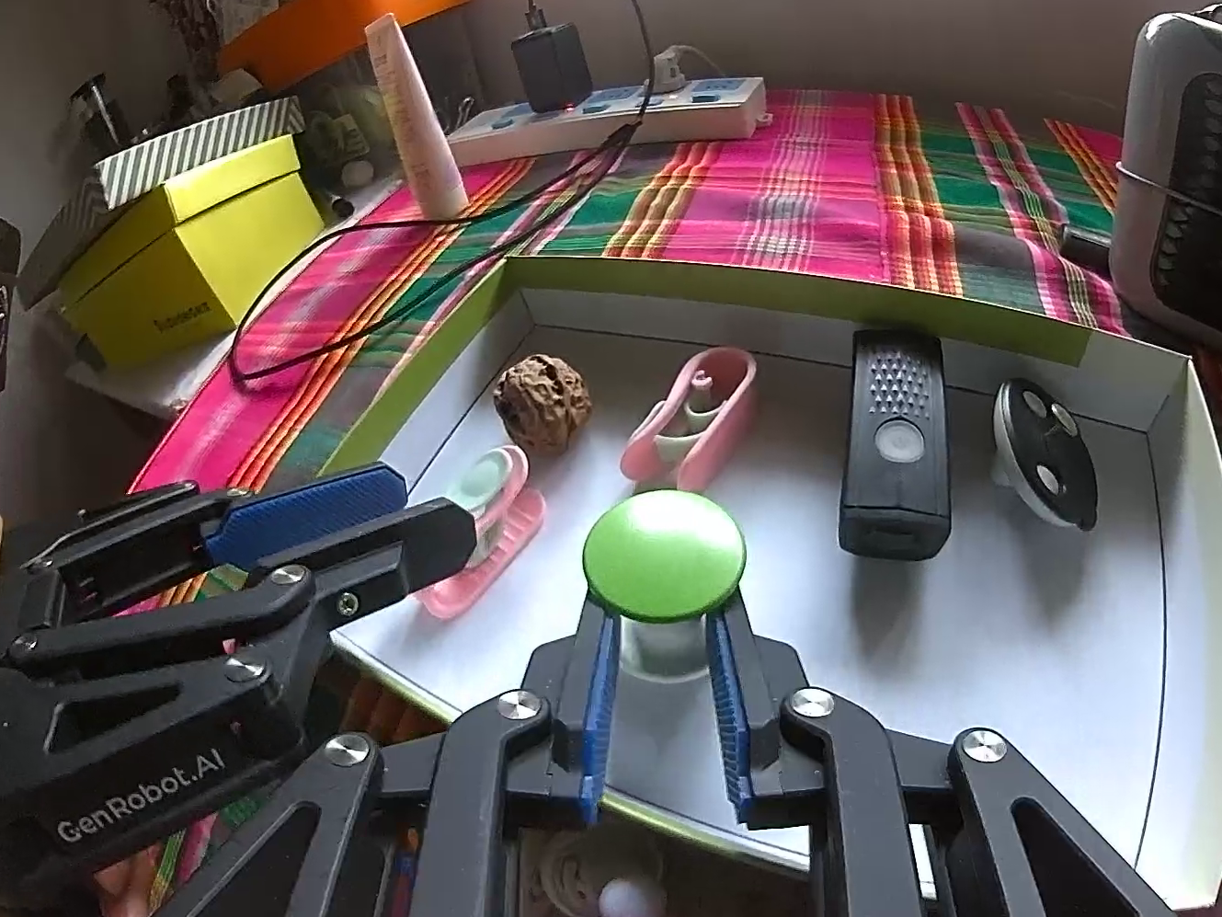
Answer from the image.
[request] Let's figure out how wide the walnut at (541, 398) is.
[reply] 28 mm
